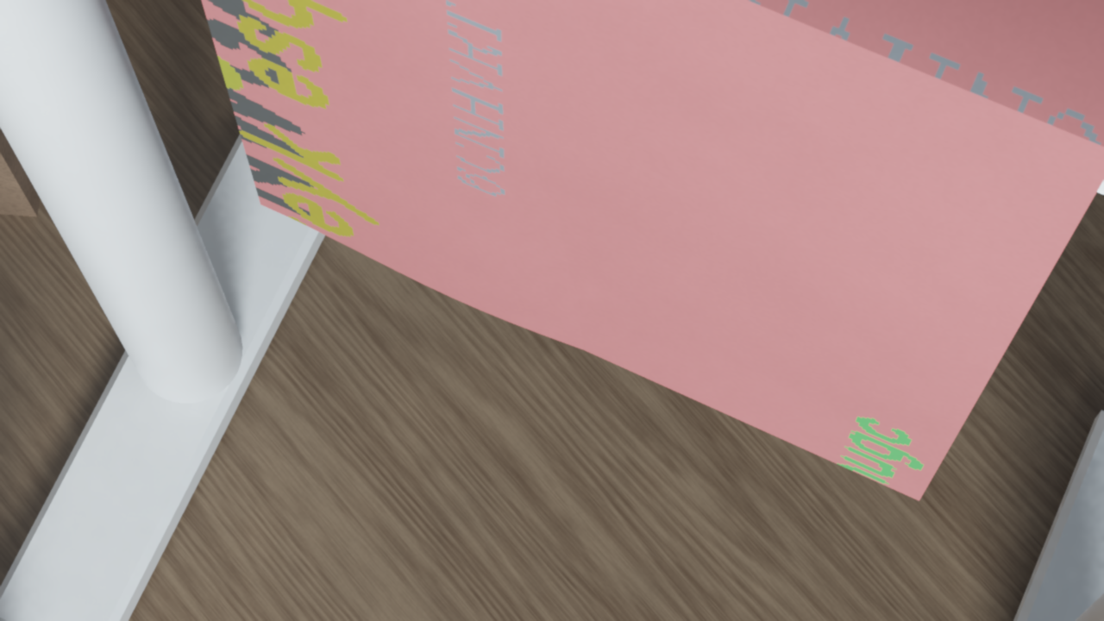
What's the camera-distance offset of pixel [177, 173] beyond pixel [196, 274]? Round it. Spell it out. four inches
Camera distance of pixel [241, 264]? Round it. Spell it out. twenty-five inches
How far does the camera sit from pixel [66, 270]? Round it. Spell it out. twenty-five inches
